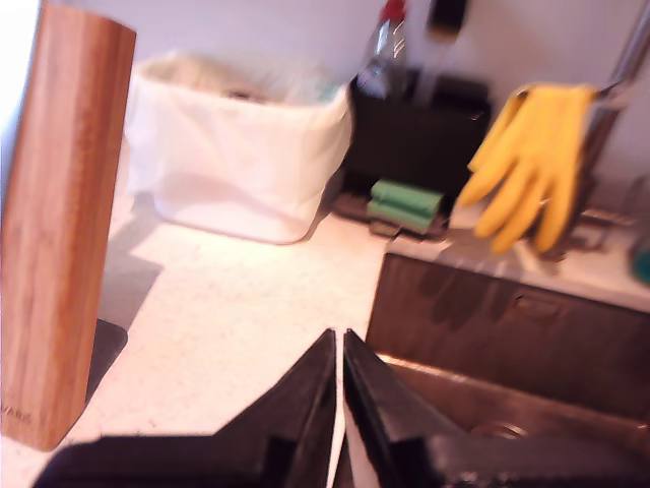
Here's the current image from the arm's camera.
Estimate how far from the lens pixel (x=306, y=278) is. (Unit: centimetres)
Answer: 52.0 centimetres
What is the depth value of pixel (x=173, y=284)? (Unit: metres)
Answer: 0.482 metres
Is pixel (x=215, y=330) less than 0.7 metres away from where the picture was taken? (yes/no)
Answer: Yes
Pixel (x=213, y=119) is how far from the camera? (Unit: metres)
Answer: 0.463 metres
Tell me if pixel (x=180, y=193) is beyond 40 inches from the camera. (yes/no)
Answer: No
